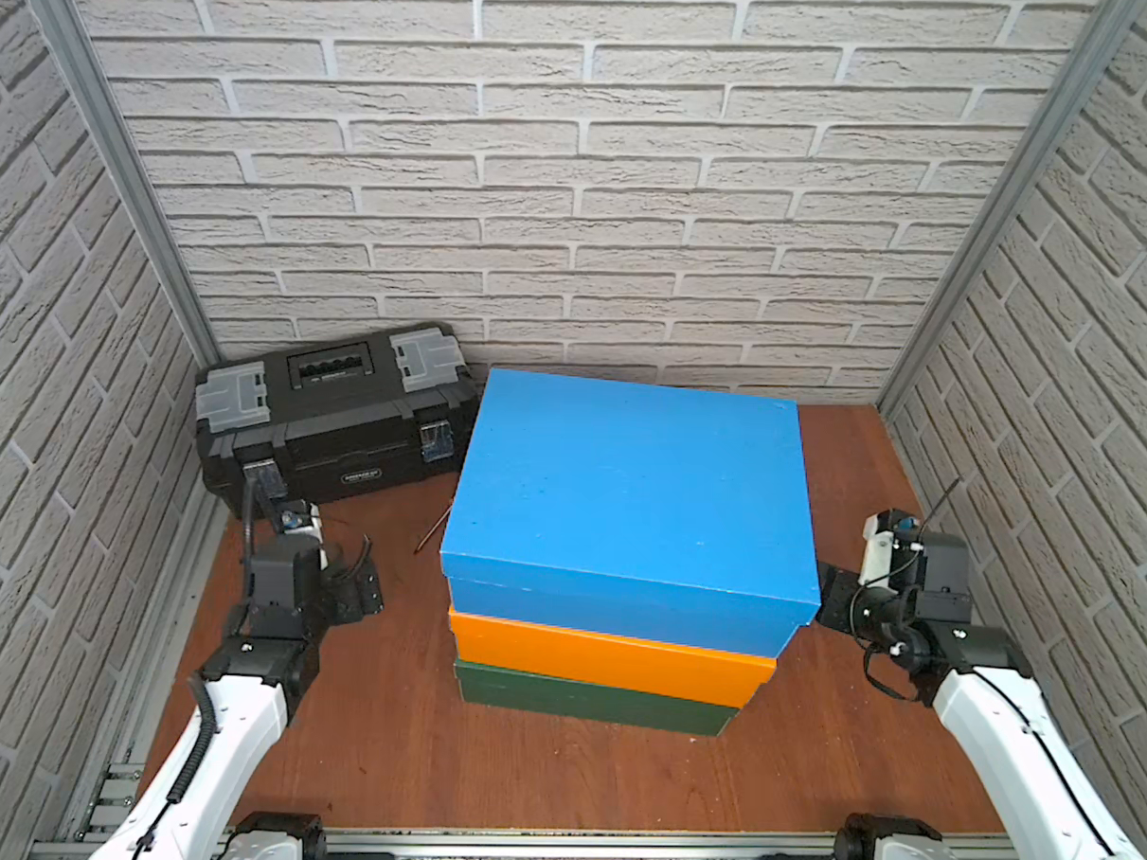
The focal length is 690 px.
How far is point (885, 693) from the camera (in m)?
0.676
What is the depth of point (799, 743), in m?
0.872
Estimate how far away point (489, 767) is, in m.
0.847
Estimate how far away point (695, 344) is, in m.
1.180
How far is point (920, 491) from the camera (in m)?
1.176
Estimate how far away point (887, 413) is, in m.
1.244
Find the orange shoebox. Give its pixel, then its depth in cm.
(635, 664), 68.2 cm
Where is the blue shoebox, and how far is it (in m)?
(547, 534), 0.633 m
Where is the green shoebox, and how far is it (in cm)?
(484, 686), 81.3 cm
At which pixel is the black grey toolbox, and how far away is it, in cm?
(412, 392), 100.2 cm
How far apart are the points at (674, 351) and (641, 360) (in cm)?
5.8
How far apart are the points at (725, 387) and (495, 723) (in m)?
0.722
